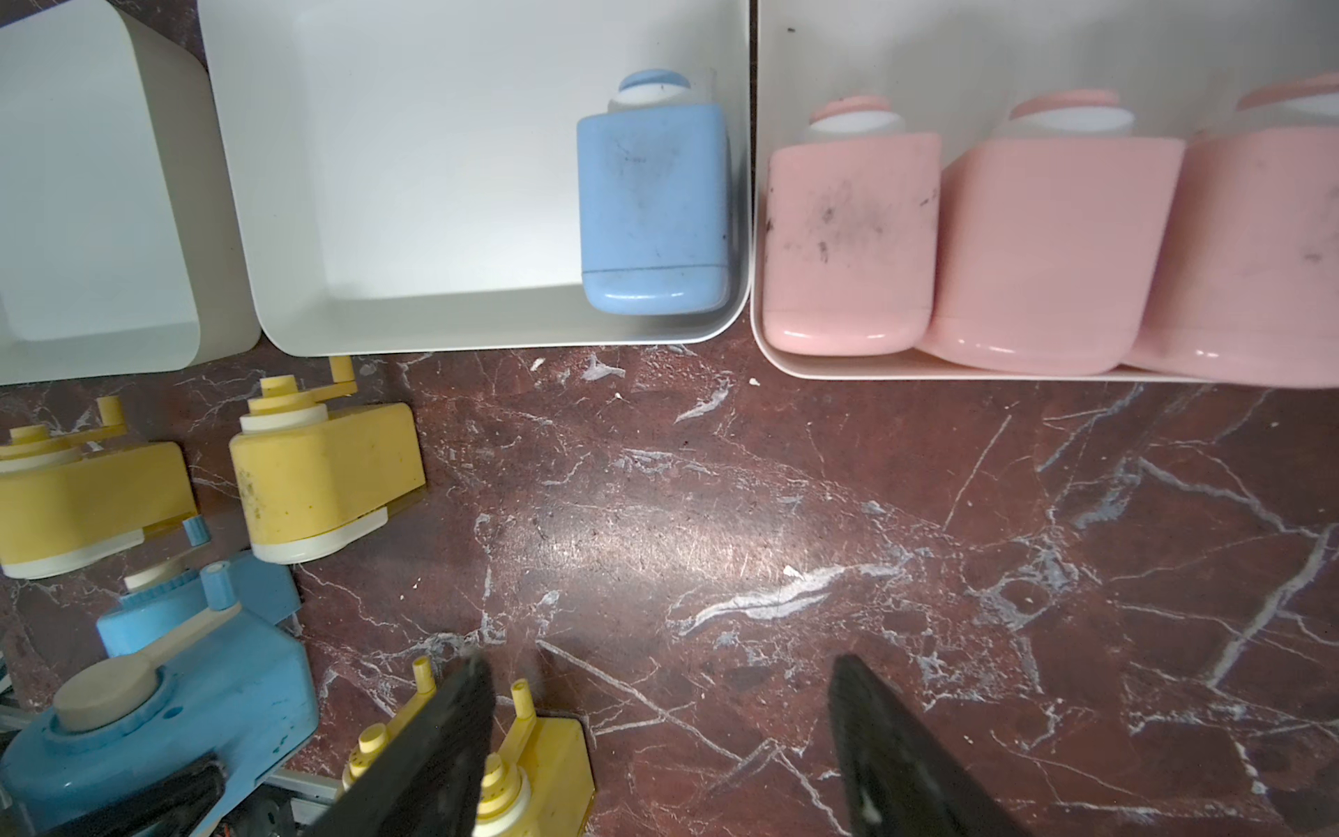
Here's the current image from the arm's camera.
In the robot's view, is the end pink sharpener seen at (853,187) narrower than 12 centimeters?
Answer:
yes
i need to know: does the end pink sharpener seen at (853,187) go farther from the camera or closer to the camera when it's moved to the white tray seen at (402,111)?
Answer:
farther
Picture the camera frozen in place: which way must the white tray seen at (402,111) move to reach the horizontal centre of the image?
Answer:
right
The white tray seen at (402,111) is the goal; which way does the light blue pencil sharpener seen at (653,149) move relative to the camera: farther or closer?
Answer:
farther
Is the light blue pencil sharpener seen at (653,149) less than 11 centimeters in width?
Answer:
yes
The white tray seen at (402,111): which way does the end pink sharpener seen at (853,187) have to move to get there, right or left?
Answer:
left
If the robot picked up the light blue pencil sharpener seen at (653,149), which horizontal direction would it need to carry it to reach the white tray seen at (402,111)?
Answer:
left
